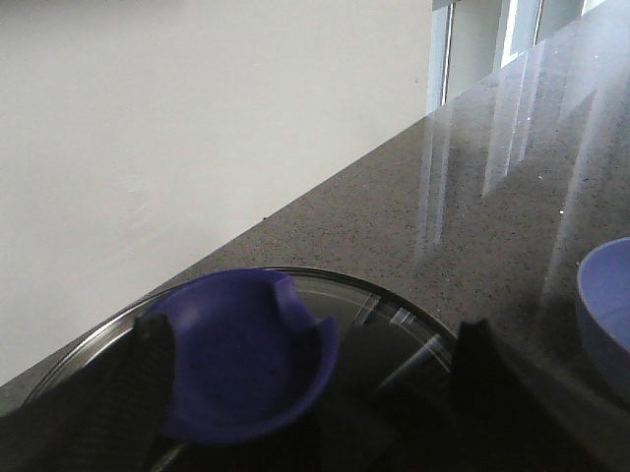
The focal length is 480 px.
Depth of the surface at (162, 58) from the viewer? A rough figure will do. 15 inches.
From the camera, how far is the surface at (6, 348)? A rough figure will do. 14 inches.
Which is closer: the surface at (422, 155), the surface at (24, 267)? The surface at (24, 267).
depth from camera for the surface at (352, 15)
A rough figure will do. 21 inches.
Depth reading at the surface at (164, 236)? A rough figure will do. 17 inches.
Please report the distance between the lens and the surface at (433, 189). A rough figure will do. 23 inches.
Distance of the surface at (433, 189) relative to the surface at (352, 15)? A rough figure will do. 9 inches.
